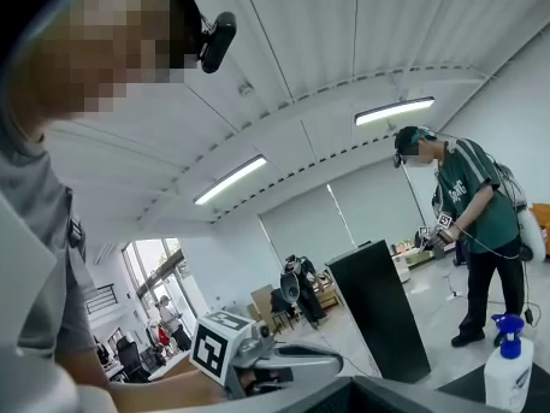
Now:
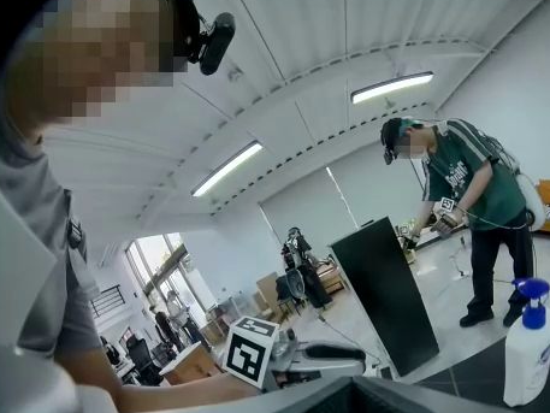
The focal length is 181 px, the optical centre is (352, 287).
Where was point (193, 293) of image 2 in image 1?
[186, 299]
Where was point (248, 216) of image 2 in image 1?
[247, 227]
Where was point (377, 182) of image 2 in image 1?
[376, 202]
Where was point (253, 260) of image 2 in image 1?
[249, 272]
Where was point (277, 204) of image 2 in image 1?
[277, 217]
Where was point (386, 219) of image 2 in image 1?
[383, 242]
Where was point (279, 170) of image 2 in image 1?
[281, 184]
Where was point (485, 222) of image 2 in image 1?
[480, 244]
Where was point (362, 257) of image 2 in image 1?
[358, 274]
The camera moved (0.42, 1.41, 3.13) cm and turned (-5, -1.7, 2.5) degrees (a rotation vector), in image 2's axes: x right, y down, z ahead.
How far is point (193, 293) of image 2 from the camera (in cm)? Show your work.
Same point in image 1: (186, 299)
Lens distortion: too large to triangulate
Depth by eye: about 430.0 cm
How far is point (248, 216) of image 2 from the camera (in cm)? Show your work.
Same point in image 1: (247, 227)
Lens distortion: too large to triangulate
Depth by eye: about 357.8 cm
